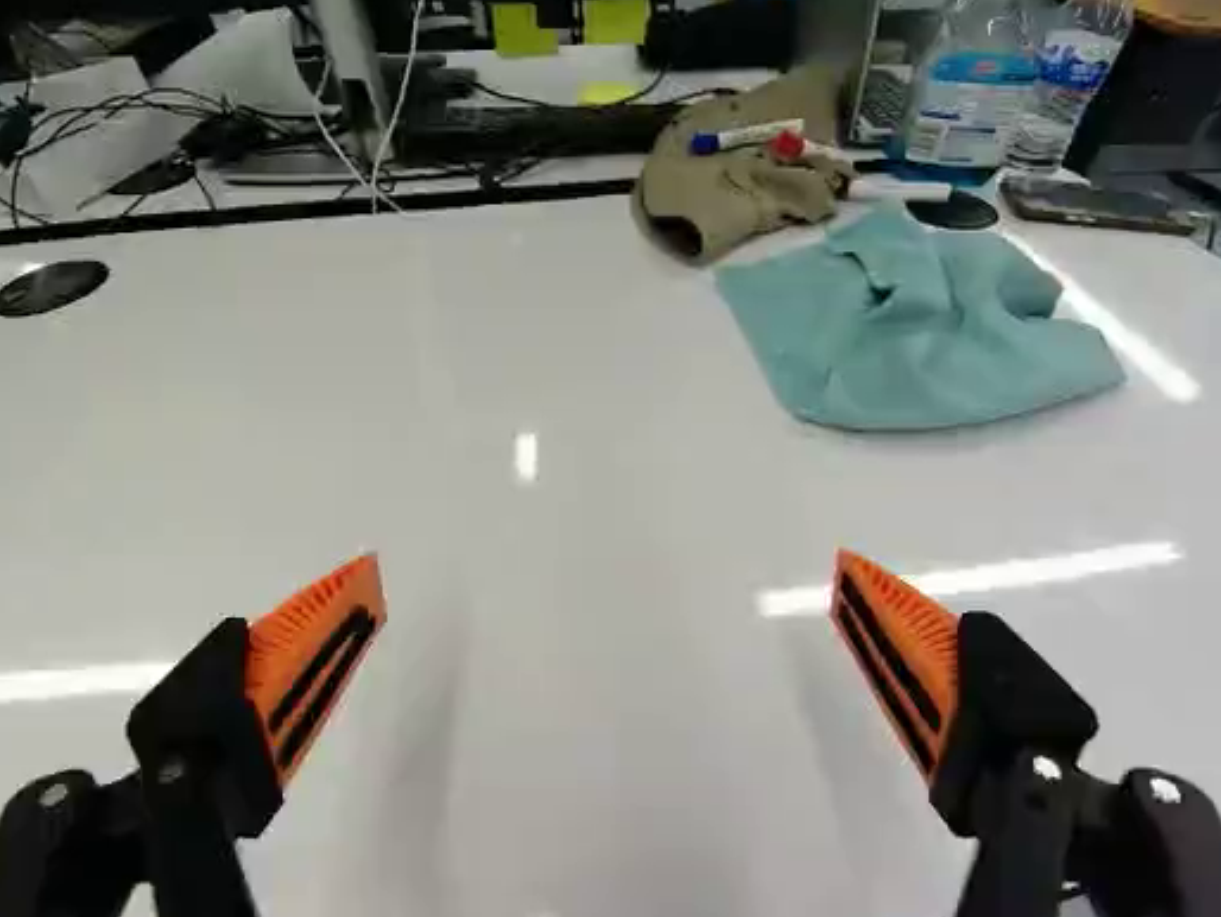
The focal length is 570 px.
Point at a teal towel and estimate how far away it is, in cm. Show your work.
Position in the image: (891, 326)
Endpoints: (764, 366), (1056, 280)
Size in pixels = sqrt((1056 - 764)**2 + (366 - 280)**2) = 304 px
True size ~ 21.3 cm
Depth = focal length * true size / size in pixels = 570 * 21.3 / 304 = 39.9 cm
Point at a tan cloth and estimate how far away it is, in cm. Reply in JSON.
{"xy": [701, 207], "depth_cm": 51.3}
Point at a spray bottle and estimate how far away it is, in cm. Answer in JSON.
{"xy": [975, 72], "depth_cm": 52.5}
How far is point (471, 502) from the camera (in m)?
0.314
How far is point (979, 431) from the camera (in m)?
0.344
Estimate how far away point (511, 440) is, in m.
0.348
